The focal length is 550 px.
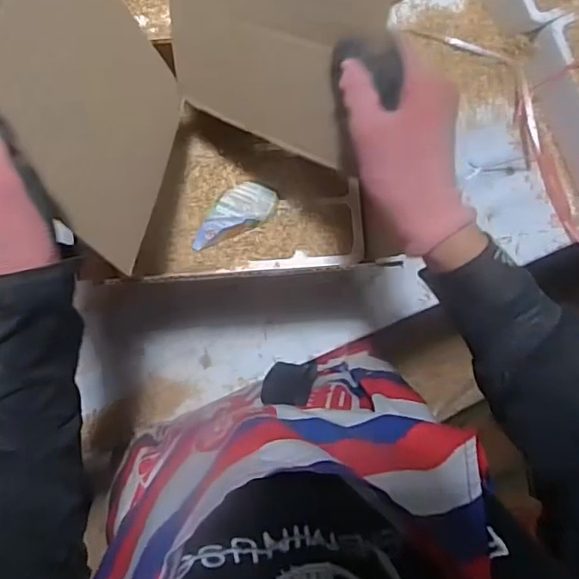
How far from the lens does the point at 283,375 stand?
0.53 m

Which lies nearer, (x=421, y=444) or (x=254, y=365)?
(x=421, y=444)

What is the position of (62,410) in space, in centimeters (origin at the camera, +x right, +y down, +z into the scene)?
(-13.8, 7.0, 32.9)

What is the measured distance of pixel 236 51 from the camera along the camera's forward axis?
14.92 inches

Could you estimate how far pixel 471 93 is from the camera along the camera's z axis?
624 millimetres

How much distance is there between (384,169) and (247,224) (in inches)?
7.83

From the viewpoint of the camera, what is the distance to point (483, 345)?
0.38 meters

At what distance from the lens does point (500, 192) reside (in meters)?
0.65

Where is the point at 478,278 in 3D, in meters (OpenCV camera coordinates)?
(0.112, -0.011, 0.350)

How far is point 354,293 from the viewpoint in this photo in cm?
63.0

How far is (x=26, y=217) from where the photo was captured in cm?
26.7

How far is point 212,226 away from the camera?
0.50 m

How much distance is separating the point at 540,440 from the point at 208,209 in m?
0.31

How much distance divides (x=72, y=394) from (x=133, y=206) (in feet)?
0.43

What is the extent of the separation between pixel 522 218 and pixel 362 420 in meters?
0.39

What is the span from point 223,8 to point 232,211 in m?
0.19

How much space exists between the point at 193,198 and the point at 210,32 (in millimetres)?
166

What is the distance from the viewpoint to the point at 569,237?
26.00 inches

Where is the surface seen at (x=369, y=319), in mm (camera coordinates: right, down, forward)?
(86, 27, 647)

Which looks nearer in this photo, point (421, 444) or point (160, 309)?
point (421, 444)
